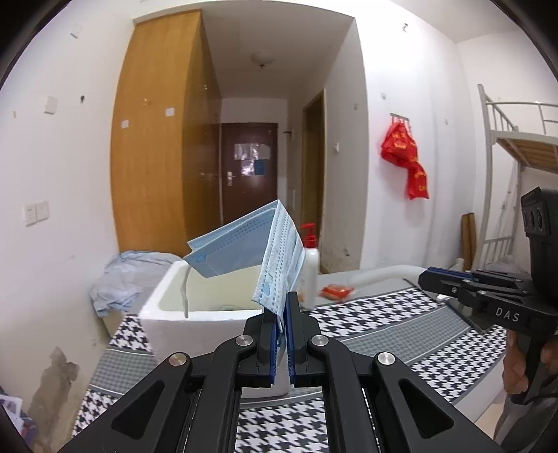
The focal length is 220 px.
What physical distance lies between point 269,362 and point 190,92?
5.744ft

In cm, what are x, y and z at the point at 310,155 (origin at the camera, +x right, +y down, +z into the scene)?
(39.9, -117.9, 272.1)

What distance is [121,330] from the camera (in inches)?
14.07

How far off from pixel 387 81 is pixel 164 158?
175.4 cm

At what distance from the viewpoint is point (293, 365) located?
0.231ft

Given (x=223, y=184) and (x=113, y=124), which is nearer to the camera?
(x=113, y=124)

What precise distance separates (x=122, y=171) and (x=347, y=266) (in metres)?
1.931

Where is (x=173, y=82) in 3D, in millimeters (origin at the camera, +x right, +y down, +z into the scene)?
(-732, -1094, 1029)

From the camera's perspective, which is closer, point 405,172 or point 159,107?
point 159,107

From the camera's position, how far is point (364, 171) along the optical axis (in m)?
1.413

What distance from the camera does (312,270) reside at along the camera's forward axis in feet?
1.497

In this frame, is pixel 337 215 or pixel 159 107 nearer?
pixel 159 107

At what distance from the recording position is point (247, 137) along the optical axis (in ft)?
11.586

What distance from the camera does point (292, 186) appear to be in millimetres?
3448

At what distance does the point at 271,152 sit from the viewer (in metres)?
3.689

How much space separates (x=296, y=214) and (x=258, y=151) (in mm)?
1425

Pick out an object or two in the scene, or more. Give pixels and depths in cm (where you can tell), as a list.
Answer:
- open white foam box (195,314): 20.9 cm
- blue cloth (121,279): 102.4 cm
- bunk bed (516,146)
- blue face mask (250,254): 16.6 cm

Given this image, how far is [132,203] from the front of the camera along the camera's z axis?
48.52 inches
